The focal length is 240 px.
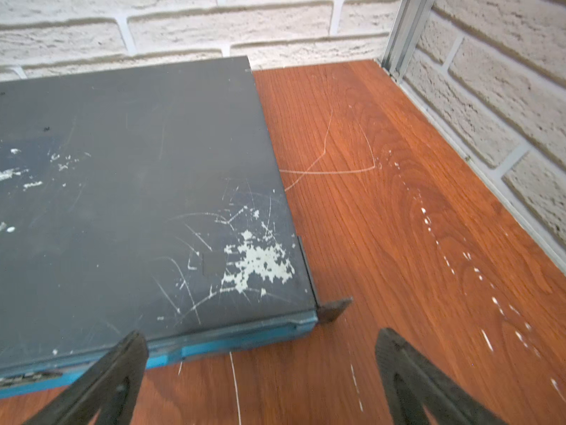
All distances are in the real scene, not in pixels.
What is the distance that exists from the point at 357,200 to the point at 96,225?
0.686ft

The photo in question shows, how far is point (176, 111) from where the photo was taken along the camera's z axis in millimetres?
222

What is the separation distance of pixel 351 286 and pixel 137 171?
0.595ft

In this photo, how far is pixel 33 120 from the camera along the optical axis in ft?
0.681

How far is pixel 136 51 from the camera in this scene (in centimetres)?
33.2

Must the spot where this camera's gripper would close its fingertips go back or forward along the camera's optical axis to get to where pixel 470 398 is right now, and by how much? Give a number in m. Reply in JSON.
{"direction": "back", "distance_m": 0.027}

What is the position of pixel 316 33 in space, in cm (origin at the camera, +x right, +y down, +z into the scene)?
(5.1, -26.1, 37.5)

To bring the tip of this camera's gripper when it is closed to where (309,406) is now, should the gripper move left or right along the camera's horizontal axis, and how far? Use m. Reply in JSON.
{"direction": "right", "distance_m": 0.022}

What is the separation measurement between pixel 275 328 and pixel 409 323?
0.099 metres

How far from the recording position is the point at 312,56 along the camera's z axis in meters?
0.398

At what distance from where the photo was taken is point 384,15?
14.77 inches

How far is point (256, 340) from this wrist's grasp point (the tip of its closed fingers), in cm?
4.7

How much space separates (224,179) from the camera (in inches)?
6.84

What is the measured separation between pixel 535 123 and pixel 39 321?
1.382ft

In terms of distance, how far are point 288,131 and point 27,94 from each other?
29.0 centimetres

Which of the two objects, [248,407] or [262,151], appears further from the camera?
[262,151]

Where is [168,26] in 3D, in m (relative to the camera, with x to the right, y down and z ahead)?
(-0.163, -0.246, 0.322)

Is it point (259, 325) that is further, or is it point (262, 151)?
point (262, 151)

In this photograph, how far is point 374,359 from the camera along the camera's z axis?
155 millimetres

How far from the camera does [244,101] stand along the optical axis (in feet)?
0.768

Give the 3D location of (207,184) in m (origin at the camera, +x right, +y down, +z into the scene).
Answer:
(-0.056, -0.019, 0.171)

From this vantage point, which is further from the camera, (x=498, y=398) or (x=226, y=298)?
(x=498, y=398)

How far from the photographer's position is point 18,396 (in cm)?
12.8

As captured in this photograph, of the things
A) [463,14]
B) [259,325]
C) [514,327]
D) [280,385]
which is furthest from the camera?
[463,14]

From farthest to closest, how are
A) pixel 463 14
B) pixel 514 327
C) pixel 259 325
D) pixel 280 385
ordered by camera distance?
pixel 463 14 > pixel 514 327 > pixel 280 385 > pixel 259 325

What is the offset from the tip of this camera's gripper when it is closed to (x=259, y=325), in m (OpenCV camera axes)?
(-0.005, 0.004, 0.025)

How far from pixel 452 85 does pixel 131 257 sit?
41.1cm
